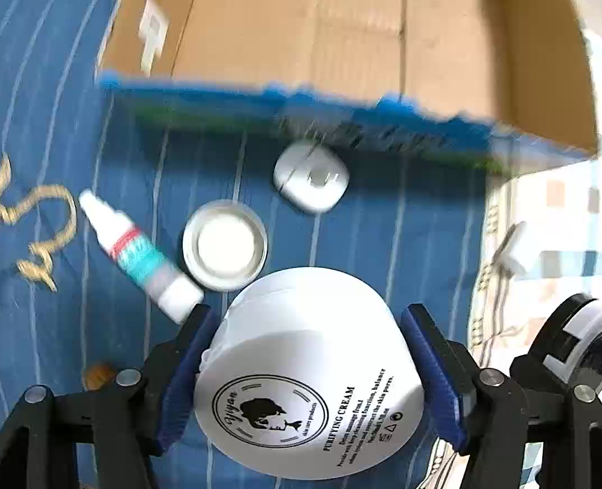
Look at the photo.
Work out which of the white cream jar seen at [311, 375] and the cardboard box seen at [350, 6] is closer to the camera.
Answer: The white cream jar
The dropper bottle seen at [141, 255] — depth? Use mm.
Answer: About 268 mm
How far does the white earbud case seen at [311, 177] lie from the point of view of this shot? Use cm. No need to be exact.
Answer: About 28 cm
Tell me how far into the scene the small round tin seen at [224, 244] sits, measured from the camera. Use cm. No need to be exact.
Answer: About 27 cm
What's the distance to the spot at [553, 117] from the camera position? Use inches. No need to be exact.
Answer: About 8 in
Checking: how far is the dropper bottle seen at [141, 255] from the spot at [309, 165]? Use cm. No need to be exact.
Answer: About 16 cm
